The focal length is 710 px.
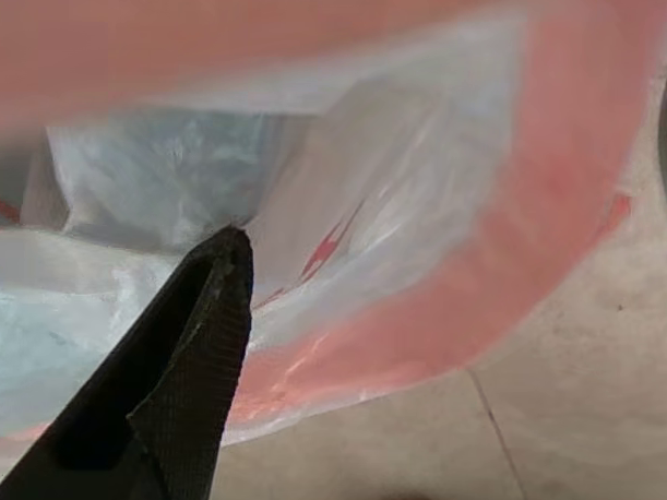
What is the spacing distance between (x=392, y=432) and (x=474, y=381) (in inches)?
3.28

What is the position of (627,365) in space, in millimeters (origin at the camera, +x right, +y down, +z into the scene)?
(202, 80, 458)

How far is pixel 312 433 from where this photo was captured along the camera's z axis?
1.828ft

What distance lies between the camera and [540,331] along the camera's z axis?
46.2 cm

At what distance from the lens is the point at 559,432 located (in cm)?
50.3

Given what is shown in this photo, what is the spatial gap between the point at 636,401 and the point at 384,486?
0.217 m

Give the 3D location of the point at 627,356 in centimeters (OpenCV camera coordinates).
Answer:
(20.1, 7.3, 45.5)

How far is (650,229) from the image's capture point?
1.331 ft

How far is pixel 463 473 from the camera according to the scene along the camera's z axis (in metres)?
0.545

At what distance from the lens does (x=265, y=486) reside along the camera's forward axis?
599 millimetres

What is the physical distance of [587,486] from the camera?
522mm

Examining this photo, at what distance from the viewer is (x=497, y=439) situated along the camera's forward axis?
51.9 cm

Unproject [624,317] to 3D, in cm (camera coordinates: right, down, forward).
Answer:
(19.2, 4.4, 44.0)

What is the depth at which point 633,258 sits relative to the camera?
41.8cm
